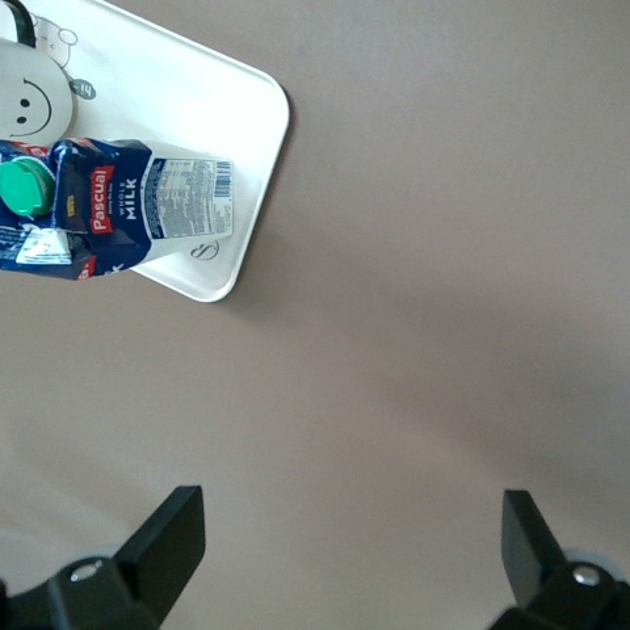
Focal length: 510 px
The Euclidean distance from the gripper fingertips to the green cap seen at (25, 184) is 10.6 in.
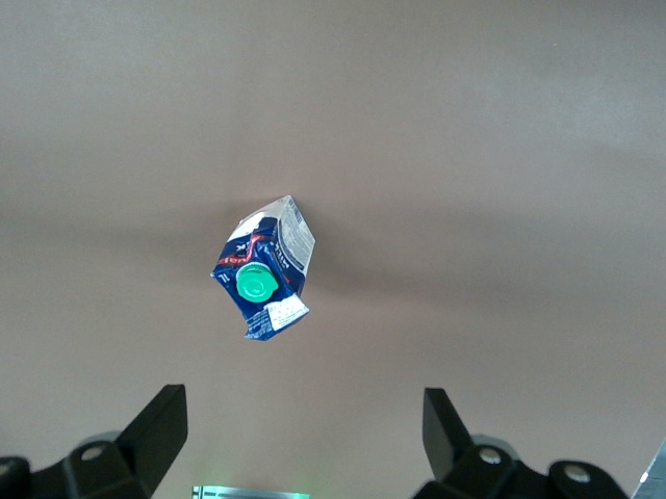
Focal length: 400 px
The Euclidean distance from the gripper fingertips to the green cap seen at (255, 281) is 7.6 in.
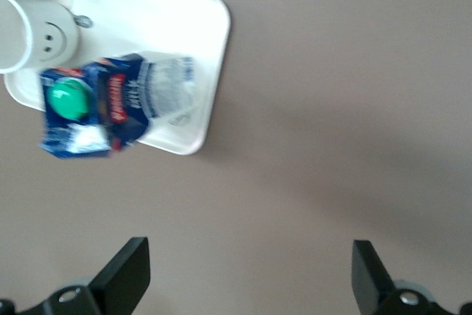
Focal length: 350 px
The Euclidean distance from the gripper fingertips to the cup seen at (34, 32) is 15.4 in.
